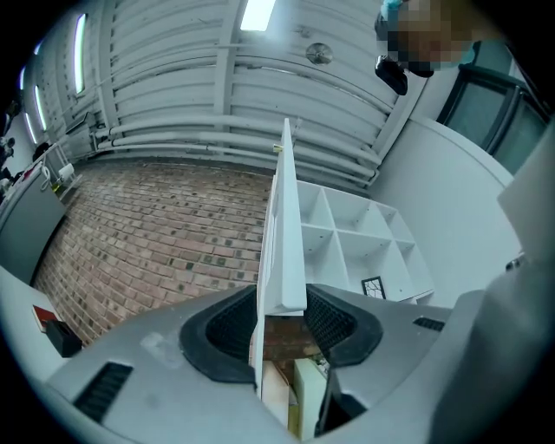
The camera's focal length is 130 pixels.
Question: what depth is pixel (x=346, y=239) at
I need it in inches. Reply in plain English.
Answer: I'd estimate 23.0 inches.

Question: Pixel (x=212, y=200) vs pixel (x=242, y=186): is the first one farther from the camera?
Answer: no

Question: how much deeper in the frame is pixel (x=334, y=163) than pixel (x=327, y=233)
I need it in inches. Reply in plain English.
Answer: Roughly 25.5 inches.

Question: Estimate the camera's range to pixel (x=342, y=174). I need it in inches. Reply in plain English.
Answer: Roughly 52.3 inches.

